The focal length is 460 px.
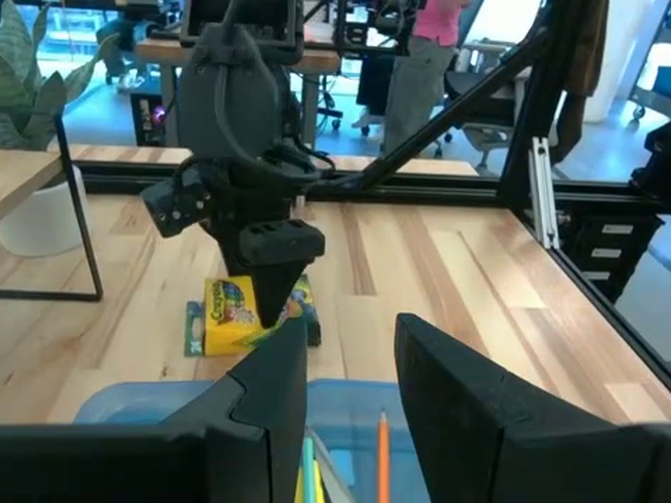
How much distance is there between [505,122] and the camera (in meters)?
2.20

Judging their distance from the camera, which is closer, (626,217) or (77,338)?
(77,338)

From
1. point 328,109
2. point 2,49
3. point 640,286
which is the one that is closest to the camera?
point 2,49

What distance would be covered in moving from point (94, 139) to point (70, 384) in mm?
2597

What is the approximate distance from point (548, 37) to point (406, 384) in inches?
23.47

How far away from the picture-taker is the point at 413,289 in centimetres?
48.8

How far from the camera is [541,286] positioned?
1.689 ft

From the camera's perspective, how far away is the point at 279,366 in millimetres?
76

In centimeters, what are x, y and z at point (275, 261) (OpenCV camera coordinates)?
(-4.4, 0.7, 32.8)

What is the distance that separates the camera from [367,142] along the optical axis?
2.94 m

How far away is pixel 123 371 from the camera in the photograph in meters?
0.35

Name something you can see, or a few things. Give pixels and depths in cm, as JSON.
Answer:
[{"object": "yellow crayon box", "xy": [230, 311], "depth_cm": 38.4}]

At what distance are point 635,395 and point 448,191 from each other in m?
0.36

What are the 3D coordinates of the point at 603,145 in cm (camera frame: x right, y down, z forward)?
(195.9, -78.2, 343.9)

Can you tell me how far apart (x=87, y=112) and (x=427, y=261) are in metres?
3.14

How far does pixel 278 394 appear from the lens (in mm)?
66

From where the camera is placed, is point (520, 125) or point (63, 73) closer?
point (63, 73)

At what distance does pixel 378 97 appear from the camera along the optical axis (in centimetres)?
291.4
